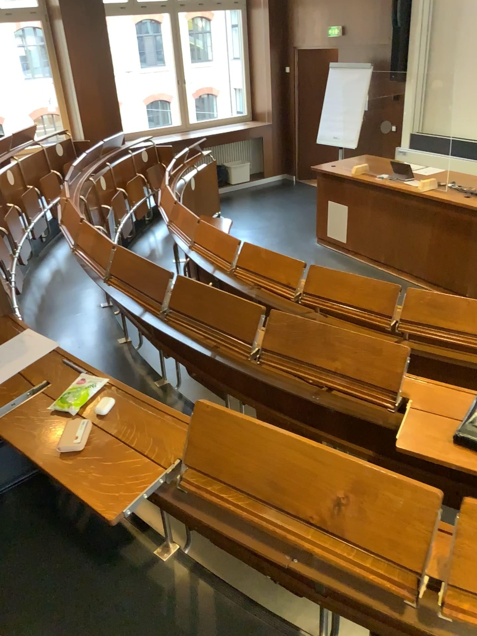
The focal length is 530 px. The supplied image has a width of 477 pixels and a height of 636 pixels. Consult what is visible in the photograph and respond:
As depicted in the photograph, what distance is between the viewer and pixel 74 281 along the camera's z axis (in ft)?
15.7

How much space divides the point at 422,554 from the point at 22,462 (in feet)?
6.40

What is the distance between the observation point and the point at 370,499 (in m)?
1.02

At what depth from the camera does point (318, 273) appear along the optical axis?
285 cm

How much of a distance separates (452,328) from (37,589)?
2.01m

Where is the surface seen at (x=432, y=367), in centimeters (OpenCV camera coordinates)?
(79, 23, 215)

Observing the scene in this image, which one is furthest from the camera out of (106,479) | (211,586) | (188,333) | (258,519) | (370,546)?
(188,333)

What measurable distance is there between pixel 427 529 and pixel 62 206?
3696 millimetres

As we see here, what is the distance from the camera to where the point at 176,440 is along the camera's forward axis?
1373 millimetres

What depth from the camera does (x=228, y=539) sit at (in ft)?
4.22

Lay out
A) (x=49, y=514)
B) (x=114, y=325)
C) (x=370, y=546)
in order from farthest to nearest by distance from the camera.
(x=114, y=325) → (x=49, y=514) → (x=370, y=546)

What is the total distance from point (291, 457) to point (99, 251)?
2.22m

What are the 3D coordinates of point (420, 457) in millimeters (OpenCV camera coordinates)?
(563, 451, 1636)

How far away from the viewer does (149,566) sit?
1923mm

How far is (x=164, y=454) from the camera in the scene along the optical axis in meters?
1.34

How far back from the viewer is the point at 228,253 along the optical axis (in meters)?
3.45

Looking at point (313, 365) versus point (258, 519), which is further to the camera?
point (313, 365)

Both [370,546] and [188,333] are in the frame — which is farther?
[188,333]

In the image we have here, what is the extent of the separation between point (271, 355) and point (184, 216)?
2245mm

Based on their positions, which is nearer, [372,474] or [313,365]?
[372,474]

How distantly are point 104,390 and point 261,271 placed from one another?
5.73 ft

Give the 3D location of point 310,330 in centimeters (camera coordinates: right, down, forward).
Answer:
(27, 7, 197)

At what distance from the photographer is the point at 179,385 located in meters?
3.37
